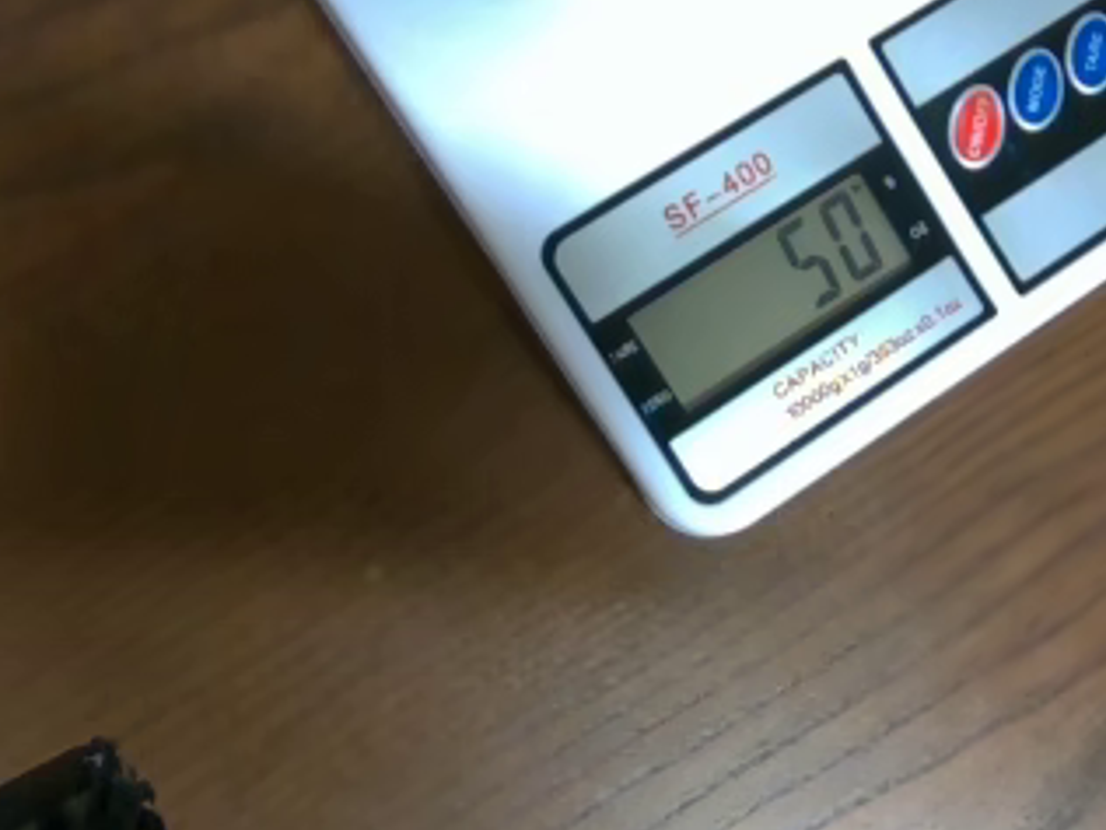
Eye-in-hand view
- camera to the display @ 824,257 distance pls
- I'd say 8.1 inches.
- Looking at the display @ 824,257, how wide is it?
- About 0.8 inches, judging by the image.
- Could you tell me how long the display @ 824,257 is in the real world?
- That's around 2.0 inches.
